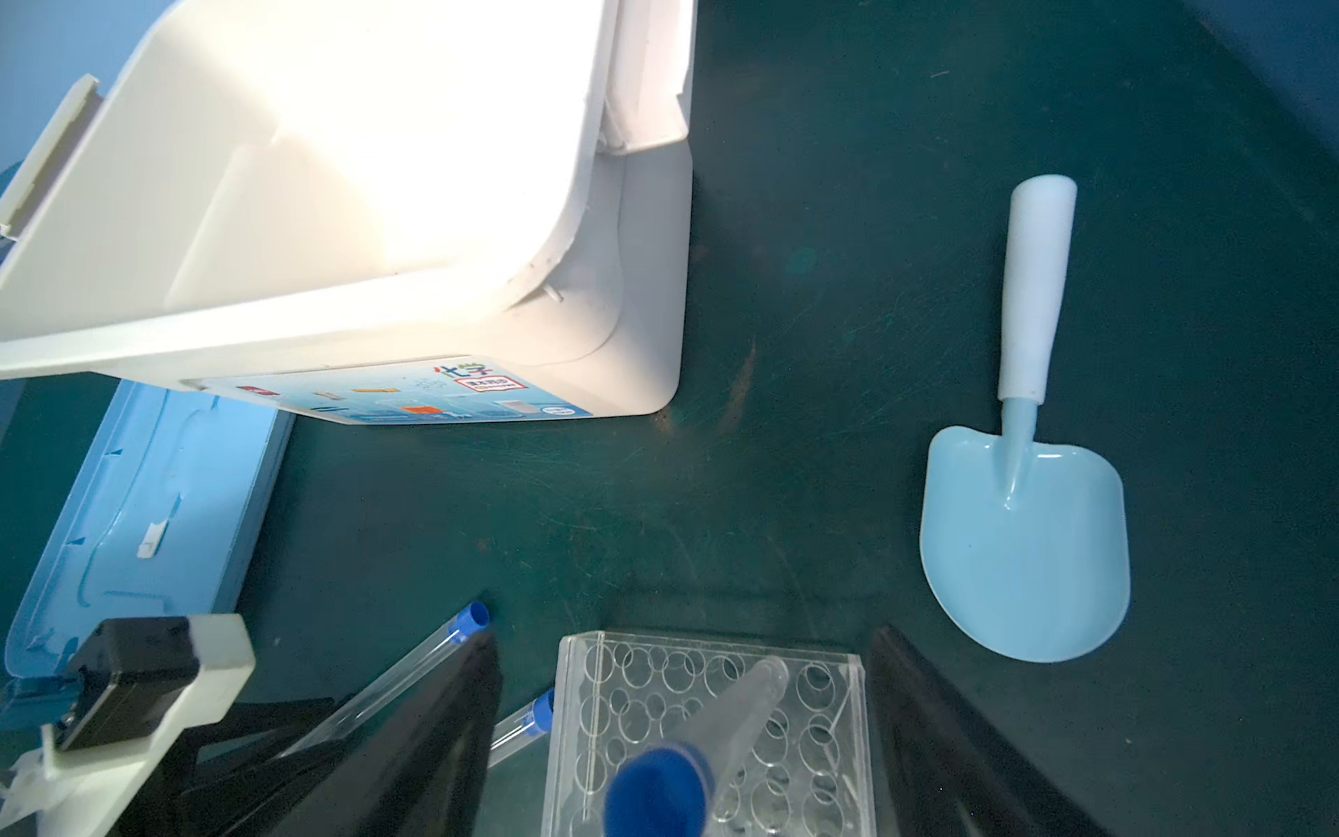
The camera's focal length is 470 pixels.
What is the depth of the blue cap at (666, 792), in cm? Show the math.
Actual span ≈ 1.7 cm
Opposite edges: (607, 792), (708, 792)
Span in the image = 708 - 607 = 101 px
Depth = focal length × actual span / span in the image = 470 × 1.7 / 101 = 7.9 cm
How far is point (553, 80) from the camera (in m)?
0.136
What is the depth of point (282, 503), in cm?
36.1
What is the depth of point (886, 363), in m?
0.250
